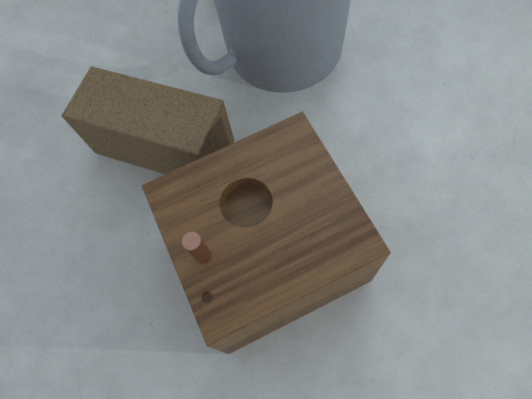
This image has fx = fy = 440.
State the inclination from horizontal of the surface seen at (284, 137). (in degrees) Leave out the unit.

0

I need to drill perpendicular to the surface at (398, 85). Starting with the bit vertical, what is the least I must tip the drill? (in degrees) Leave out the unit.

0

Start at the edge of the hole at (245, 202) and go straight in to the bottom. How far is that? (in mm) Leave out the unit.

12

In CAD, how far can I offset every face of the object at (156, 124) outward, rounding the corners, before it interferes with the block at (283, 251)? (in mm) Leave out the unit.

13

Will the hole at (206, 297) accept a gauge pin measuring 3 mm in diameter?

yes

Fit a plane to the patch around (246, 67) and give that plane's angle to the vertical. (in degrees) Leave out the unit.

2

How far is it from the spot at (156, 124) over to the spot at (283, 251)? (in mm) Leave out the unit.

123

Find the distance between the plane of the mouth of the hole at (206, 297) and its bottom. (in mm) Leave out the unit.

3

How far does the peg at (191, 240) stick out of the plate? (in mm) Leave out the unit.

27

